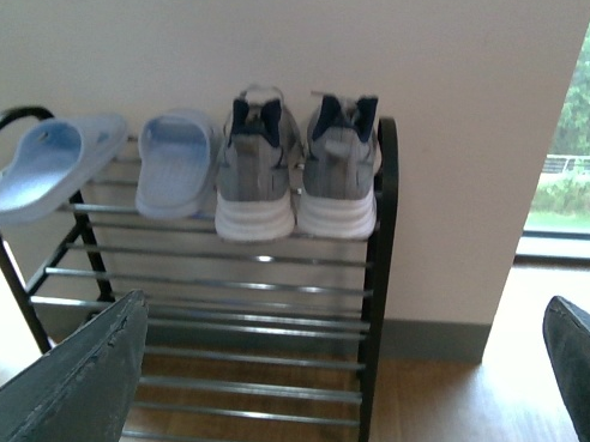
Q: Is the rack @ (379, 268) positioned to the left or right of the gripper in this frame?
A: Right.
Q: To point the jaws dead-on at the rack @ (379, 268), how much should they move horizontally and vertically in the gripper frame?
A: Right: 2.6 inches; down: 9.6 inches.
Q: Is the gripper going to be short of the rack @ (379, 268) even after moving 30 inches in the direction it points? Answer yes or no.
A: No.
